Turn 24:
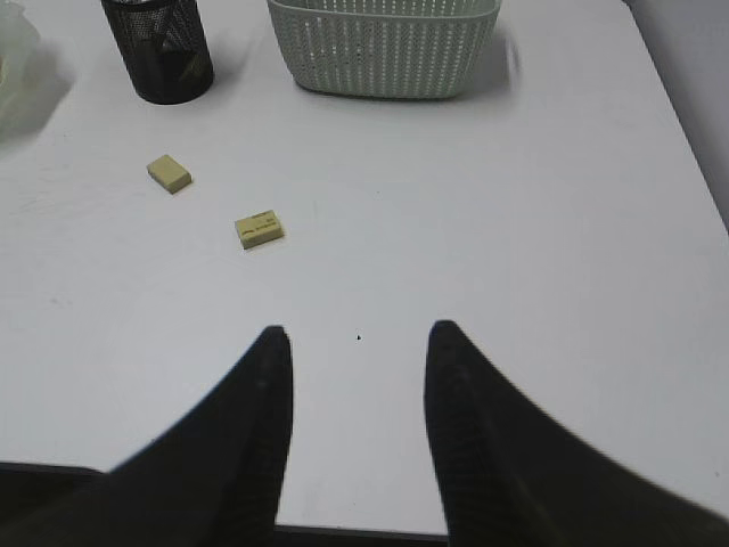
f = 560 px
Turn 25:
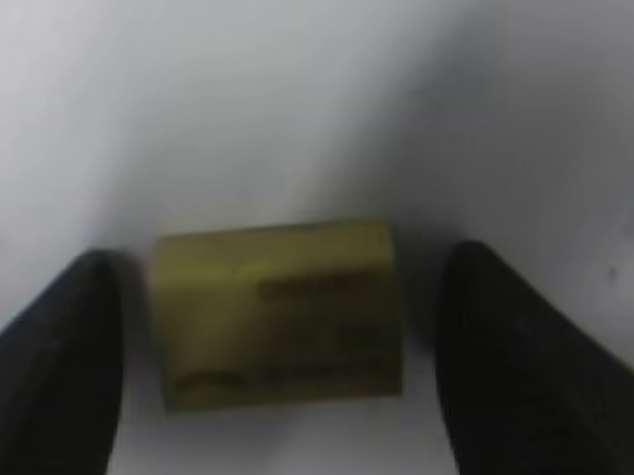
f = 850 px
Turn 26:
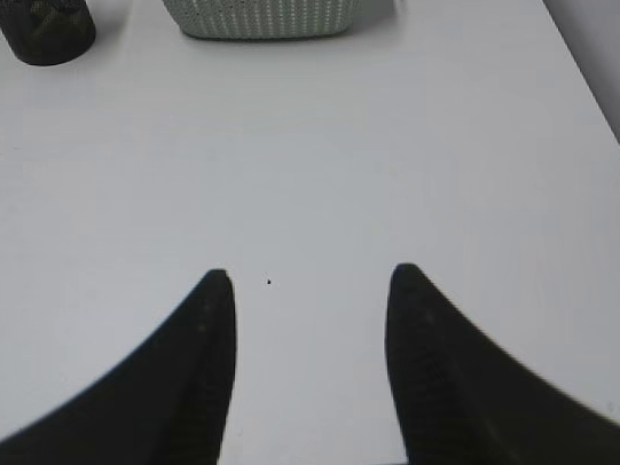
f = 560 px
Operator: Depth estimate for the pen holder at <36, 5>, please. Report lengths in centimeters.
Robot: 46 cm
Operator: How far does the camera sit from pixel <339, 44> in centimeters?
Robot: 51 cm
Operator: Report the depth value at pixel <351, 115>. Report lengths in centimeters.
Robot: 46 cm
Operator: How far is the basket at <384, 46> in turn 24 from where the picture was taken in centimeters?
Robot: 47 cm
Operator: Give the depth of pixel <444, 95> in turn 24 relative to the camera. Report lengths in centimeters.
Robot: 52 cm
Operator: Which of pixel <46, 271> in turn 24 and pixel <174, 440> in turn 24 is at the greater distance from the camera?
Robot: pixel <46, 271> in turn 24
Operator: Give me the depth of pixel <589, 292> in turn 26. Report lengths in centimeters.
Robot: 37 cm
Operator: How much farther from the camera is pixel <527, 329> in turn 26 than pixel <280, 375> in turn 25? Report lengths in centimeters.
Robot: 24 cm
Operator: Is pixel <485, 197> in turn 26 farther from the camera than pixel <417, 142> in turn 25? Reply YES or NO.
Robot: YES
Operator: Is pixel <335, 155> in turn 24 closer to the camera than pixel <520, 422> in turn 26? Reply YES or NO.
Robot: NO
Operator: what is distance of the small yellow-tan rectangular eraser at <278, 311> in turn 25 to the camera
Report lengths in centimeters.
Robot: 11 cm
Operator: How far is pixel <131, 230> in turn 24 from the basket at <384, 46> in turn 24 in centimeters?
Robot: 25 cm
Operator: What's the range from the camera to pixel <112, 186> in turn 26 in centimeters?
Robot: 43 cm
